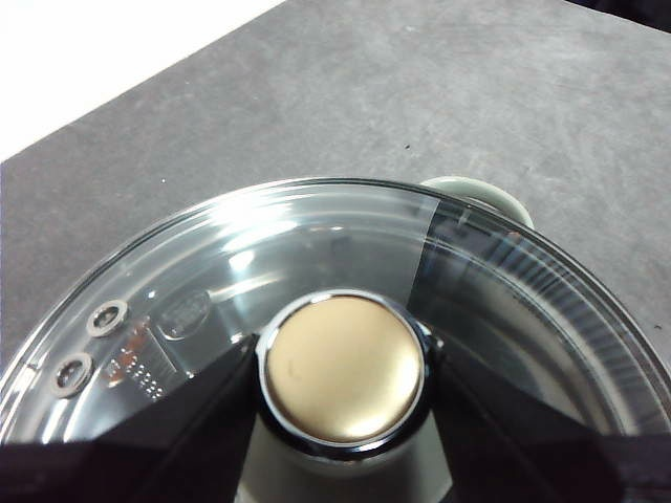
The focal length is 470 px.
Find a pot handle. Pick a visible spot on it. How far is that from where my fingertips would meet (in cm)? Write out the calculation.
Where the fingertips would meet: pixel (343, 348), depth ≈ 13.3 cm
Pot handle: pixel (485, 193), depth ≈ 25.3 cm
Forward = object depth - fingertip depth = 25.3 - 13.3 = 12.0 cm
Right of the fingertips ≈ 7.6 cm
Down from the fingertips ≈ -5.8 cm
Distance = √(forward² + right² + down²) = √(12.0² + 7.6² + (-5.8)²) = 15.3 cm
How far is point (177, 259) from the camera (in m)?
0.197
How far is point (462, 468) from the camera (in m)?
0.101
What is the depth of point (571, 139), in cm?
45.9
